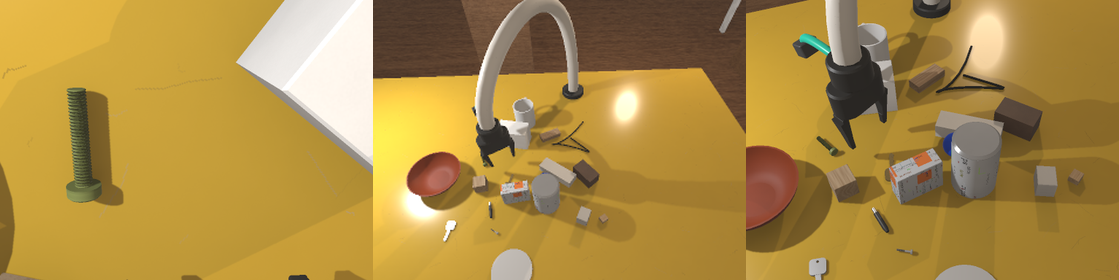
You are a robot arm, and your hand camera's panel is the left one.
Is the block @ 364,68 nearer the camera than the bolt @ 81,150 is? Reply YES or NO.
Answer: YES
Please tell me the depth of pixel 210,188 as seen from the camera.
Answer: About 0.173 m
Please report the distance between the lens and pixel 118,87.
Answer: About 0.158 m
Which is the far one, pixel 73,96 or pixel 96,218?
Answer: Pixel 96,218
